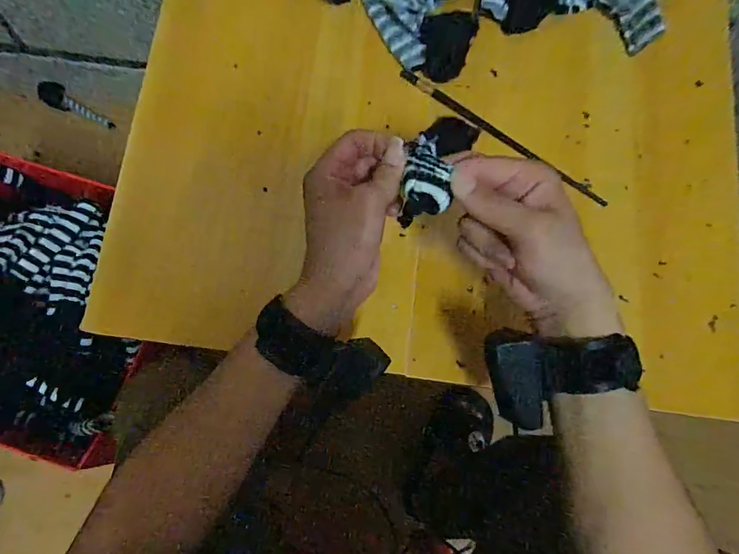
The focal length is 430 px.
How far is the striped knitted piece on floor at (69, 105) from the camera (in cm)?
103.5
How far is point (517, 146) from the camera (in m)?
0.42
